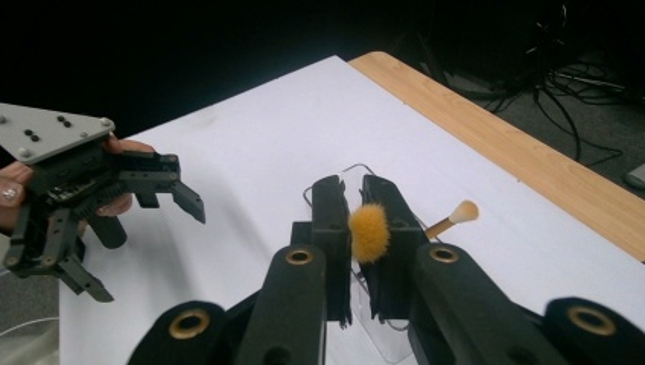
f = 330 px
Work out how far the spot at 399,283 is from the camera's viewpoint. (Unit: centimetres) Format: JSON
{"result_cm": 7.8}
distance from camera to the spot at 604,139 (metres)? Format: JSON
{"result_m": 1.349}
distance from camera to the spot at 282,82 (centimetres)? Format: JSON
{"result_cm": 58.1}
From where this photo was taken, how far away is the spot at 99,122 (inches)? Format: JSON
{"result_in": 10.1}
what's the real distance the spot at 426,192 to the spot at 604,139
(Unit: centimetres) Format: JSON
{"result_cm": 143.2}
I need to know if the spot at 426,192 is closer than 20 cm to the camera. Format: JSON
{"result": false}
